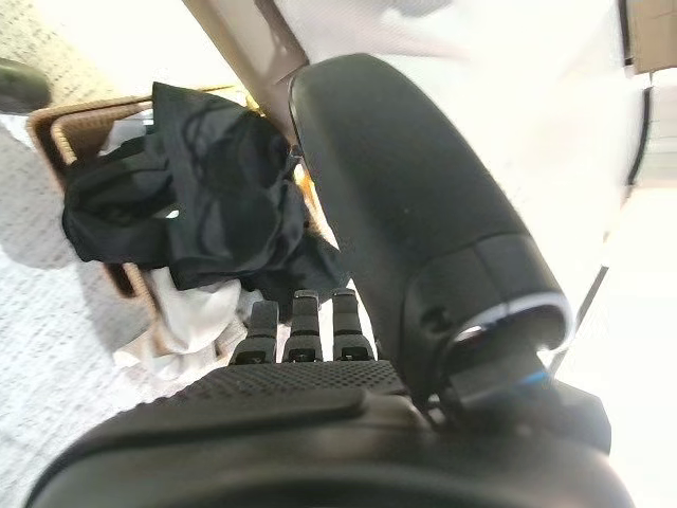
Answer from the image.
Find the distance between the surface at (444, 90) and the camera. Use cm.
52.4
